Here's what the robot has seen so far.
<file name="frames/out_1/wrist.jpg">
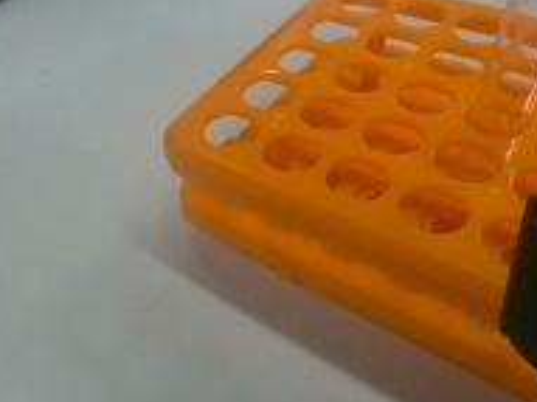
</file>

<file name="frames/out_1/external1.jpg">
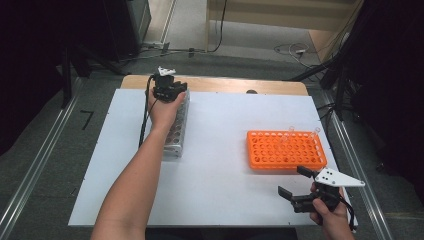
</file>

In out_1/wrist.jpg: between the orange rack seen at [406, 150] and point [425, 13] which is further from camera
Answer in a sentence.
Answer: The more distant is point [425, 13].
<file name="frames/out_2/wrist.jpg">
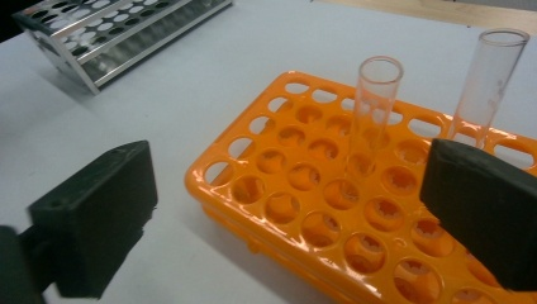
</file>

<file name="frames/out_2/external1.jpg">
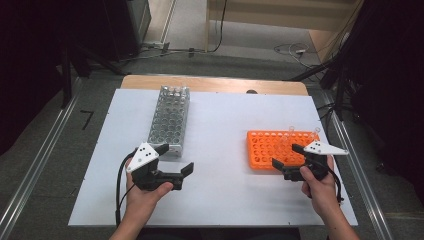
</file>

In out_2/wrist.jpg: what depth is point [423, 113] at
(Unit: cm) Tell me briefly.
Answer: About 17.1 cm from the camera.
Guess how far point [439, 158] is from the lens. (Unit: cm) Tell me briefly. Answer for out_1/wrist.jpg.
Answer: About 19.1 cm.
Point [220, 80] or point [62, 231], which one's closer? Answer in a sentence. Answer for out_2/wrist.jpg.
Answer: That would be point [62, 231].
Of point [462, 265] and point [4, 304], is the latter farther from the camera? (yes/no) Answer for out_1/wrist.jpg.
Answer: Yes
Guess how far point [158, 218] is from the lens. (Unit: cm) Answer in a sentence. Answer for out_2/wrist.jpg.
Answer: It's 20.4 cm away.
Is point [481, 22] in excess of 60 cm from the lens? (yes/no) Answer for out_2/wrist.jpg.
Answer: No
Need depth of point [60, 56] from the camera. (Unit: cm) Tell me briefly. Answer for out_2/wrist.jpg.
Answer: Approximately 29.5 cm.
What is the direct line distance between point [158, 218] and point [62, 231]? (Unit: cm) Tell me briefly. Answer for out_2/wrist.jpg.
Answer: Close to 15.9 cm.
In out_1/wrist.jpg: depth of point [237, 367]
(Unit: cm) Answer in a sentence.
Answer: It's roughly 19.5 cm from the lens.
